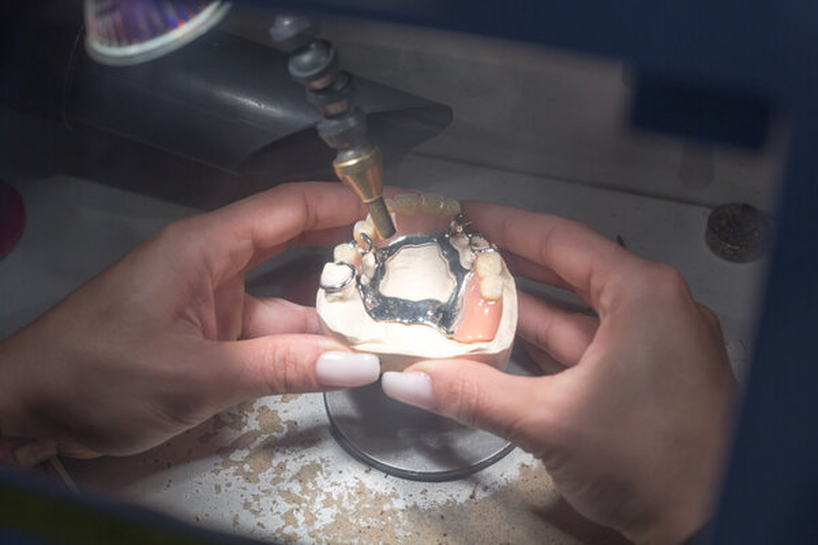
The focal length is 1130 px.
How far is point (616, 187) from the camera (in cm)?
51.7
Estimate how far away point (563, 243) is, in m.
0.420
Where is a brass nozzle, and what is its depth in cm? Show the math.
Location: (367, 185)
Endpoints: (355, 156), (390, 236)
Size in the image = √((390 - 355)² + (236 - 156)²) = 87 px
True size ≈ 2.7 cm
Distance = focal length · true size / size in the image = 1130 · 2.7 / 87 = 35.1 cm
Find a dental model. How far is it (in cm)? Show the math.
Location: (420, 289)
Endpoints: (322, 273), (516, 304)
Size in the image = √((516 - 322)² + (304 - 273)²) = 196 px
True size ≈ 7.0 cm
Distance = focal length · true size / size in the image = 1130 · 7.0 / 196 = 40.4 cm
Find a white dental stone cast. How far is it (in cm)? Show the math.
Location: (417, 286)
Endpoints: (316, 303), (516, 293)
Size in the image = √((516 - 316)² + (303 - 293)²) = 200 px
True size ≈ 7.0 cm
Distance = focal length · true size / size in the image = 1130 · 7.0 / 200 = 39.5 cm
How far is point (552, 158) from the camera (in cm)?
51.6
